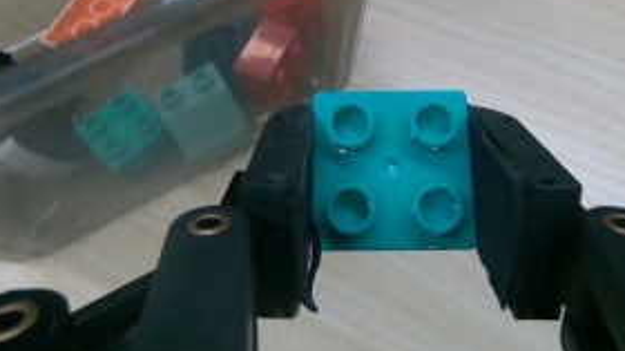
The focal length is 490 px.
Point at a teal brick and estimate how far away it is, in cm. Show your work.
Location: (391, 184)
Endpoints: (393, 92), (393, 249)
Size in the image = 249 - 92 = 157 px
True size ≈ 3.0 cm
Depth = focal length × true size / size in the image = 490 × 3.0 / 157 = 9.4 cm
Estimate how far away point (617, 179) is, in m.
0.236
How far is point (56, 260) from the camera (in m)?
0.222
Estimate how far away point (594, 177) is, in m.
0.236
